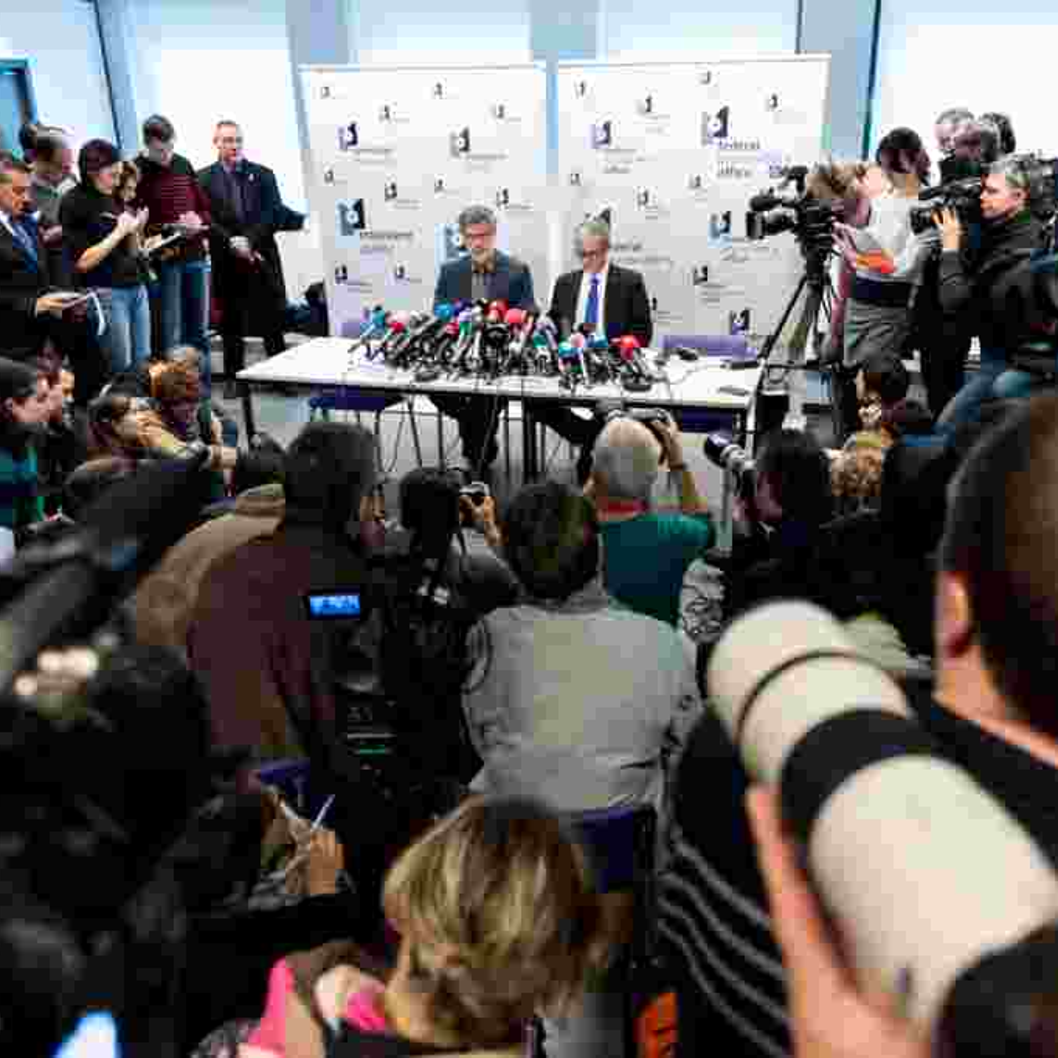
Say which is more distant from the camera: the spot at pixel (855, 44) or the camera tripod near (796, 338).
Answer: the spot at pixel (855, 44)
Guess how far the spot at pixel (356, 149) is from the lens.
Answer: 6.04 m
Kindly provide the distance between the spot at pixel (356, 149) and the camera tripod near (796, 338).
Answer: 2.75 m
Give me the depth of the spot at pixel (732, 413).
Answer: 4.19 m
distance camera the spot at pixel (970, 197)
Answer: 3.86 m
